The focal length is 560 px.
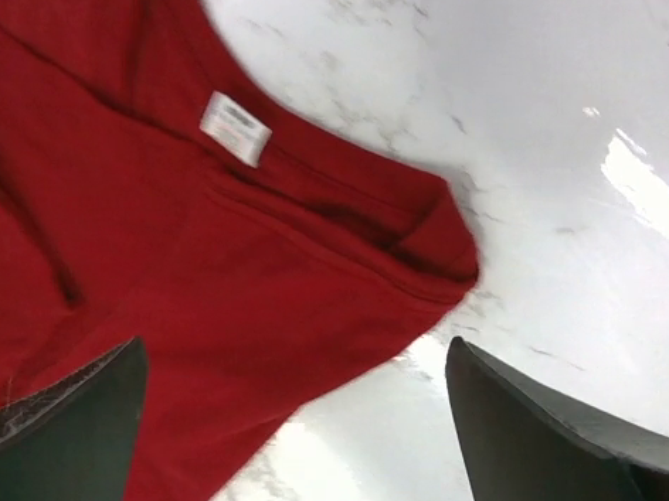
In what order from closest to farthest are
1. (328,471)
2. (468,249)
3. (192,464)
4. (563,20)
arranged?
(563,20)
(468,249)
(328,471)
(192,464)

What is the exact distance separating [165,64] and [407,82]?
10.2 cm

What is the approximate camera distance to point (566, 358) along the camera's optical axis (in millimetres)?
219

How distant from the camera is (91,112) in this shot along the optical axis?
0.822 ft

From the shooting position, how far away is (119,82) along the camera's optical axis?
0.793ft

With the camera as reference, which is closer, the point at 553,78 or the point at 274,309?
the point at 553,78

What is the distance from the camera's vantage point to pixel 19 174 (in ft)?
0.91

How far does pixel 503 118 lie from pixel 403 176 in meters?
0.04

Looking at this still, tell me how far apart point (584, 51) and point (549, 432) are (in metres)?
0.15

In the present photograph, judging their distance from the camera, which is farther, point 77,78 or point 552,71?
point 77,78

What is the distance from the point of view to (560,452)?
0.09m

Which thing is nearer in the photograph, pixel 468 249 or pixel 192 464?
pixel 468 249

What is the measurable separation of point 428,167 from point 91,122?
155 millimetres

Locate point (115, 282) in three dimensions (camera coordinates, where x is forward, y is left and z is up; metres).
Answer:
(0.275, 0.112, -0.016)

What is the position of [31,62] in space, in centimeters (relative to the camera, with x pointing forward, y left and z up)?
(25.3, 14.1, 8.8)

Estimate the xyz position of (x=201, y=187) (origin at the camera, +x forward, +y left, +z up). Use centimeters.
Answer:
(24.2, 5.8, 2.8)

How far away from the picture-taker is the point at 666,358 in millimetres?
208

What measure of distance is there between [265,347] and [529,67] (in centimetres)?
15.8

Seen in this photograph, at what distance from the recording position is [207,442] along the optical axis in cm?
28.6

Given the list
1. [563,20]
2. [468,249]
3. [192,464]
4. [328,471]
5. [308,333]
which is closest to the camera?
[563,20]

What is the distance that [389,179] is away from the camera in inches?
8.57

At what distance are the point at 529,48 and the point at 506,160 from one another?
0.04m

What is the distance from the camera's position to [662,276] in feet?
0.66
